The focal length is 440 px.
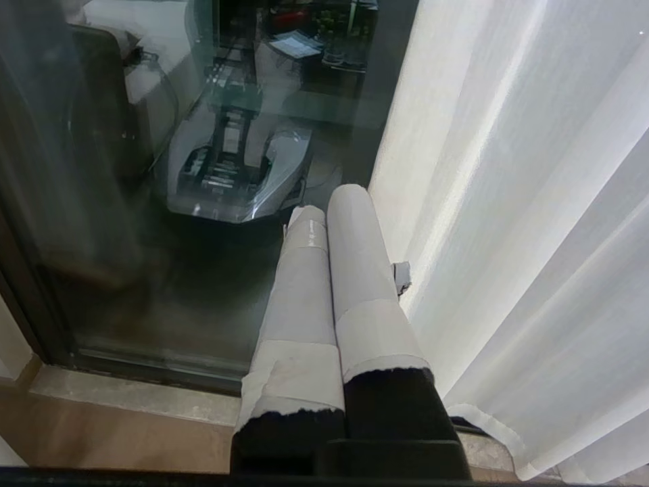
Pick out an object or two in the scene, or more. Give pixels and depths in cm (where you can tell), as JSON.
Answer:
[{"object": "stone sill", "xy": [140, 391], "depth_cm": 108.6}, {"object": "sheer curtain", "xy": [546, 237]}, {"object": "wooden floor", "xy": [79, 440], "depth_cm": 99.8}]

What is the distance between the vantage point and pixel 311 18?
52.7 centimetres

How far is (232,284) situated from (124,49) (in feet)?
1.542

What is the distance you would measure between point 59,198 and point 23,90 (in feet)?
0.677

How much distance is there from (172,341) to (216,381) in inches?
6.20

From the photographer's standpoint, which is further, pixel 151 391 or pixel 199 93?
pixel 151 391

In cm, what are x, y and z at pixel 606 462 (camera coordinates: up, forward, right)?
(-45.4, 93.5, 58.1)

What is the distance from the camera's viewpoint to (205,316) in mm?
962

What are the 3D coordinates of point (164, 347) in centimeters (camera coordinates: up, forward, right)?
(-26.0, 106.1, -40.1)

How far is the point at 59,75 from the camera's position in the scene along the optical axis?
59.9cm

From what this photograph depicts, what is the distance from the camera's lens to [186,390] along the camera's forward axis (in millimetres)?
1101

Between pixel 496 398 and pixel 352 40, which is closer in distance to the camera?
pixel 352 40

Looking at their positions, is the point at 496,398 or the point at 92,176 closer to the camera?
the point at 92,176

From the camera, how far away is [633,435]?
2.803 ft

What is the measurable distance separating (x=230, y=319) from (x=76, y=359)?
0.481 m

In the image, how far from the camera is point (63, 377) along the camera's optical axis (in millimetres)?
1098

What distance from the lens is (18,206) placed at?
2.546 feet

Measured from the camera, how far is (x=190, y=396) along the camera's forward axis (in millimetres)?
1090
